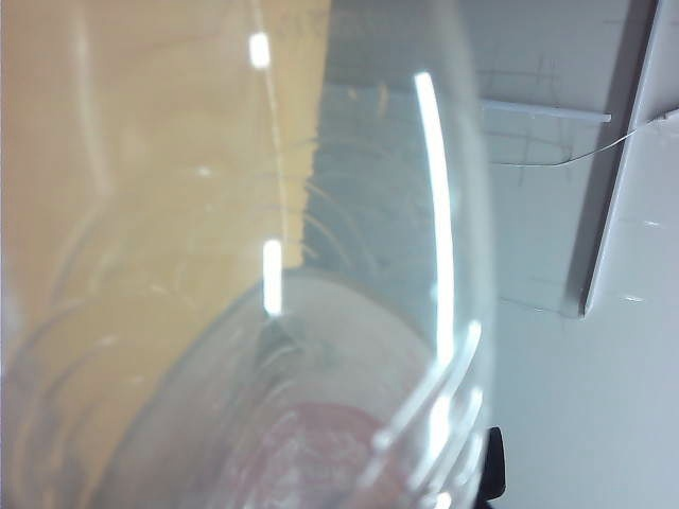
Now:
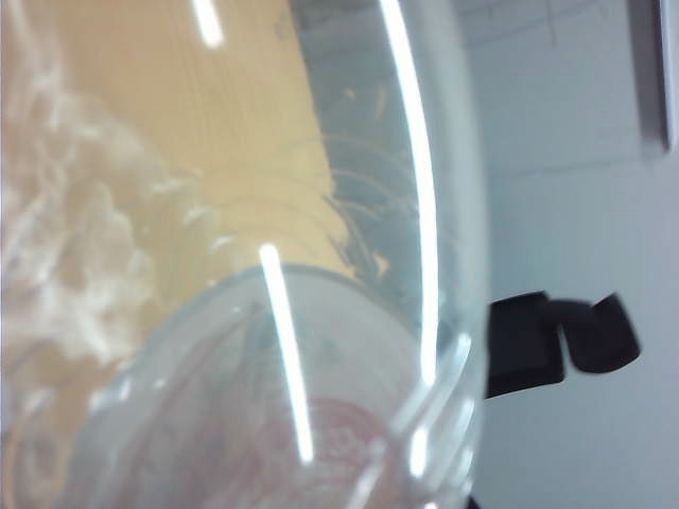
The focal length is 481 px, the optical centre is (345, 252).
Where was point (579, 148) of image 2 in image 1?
[511, 285]
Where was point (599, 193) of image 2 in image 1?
[515, 330]
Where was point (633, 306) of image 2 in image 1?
[512, 445]
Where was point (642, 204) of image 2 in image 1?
[547, 354]
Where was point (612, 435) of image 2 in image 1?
out of view
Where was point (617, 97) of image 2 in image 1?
[556, 253]
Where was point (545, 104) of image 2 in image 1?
[496, 235]
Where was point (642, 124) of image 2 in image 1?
[569, 284]
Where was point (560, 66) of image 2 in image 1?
[519, 208]
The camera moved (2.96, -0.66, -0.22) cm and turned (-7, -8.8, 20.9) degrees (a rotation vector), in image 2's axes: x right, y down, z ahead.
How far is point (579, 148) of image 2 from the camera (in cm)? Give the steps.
In image 1: (511, 285)
Lens distortion: small
Corrected for the turn = (511, 285) rotated by (7, 8.8, -20.9) degrees = (589, 147)
Disparity in x = 589 − 579 = 10 px
Pixels from centre = 589 − 345 = 244 px
Depth = (focal length × move right − pixels from centre × move ahead) / disparity = (481 × 2.96 − 244 × (-0.22)) / 10 = (1423.76 − (-53.68)) / 10 = 1477.44 / 10 = 147.7 cm
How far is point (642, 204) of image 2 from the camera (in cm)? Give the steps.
In image 1: (547, 354)
Lens distortion: small
Corrected for the turn = (547, 354) rotated by (7, 8.8, -20.9) degrees = (652, 203)
Disparity in x = 652 − 642 = 10 px
Pixels from centre = 652 − 345 = 307 px
Depth = (focal length × move right − pixels from centre × move ahead) / disparity = (481 × 2.96 − 307 × (-0.22)) / 10 = (1423.76 − (-67.54)) / 10 = 1491.3 / 10 = 149.1 cm
